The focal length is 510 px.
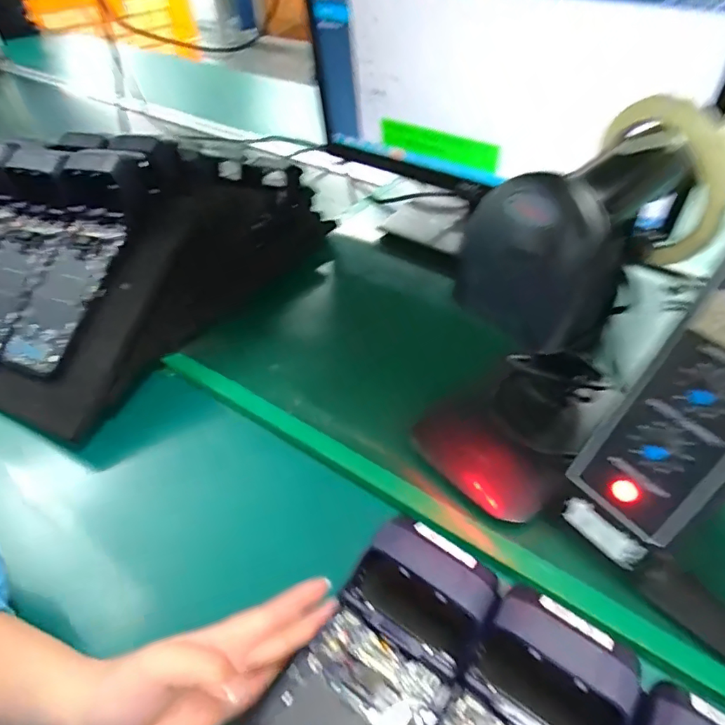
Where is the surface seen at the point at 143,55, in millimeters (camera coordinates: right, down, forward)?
(-615, -864, 1430)

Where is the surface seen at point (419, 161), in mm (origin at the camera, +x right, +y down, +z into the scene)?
(70, -248, 626)

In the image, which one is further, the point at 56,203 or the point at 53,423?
the point at 56,203

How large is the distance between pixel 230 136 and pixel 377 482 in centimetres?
76.5

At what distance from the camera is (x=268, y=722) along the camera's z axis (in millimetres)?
281

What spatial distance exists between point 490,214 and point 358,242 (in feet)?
1.311

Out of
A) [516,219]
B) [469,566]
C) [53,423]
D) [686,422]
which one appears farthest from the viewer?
[53,423]

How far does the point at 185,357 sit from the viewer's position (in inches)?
19.84

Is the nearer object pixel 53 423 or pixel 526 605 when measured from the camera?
pixel 526 605

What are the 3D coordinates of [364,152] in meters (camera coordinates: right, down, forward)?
(0.002, -0.271, 0.657)

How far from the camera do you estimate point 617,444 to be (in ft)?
1.025

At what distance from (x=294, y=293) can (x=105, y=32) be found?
1193 mm

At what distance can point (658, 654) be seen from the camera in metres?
0.318

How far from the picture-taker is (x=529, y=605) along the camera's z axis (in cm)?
29.6

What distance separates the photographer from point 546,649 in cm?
27.6

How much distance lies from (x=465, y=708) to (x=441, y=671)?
0.071 feet

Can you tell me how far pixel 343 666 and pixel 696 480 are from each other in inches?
8.97

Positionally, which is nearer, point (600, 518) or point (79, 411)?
point (600, 518)

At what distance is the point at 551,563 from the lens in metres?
0.359

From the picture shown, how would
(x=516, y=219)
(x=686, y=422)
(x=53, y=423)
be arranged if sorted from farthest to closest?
(x=53, y=423), (x=686, y=422), (x=516, y=219)

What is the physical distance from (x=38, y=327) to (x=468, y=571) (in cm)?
42.7

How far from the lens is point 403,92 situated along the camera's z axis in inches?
22.74

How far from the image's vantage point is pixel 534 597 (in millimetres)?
300
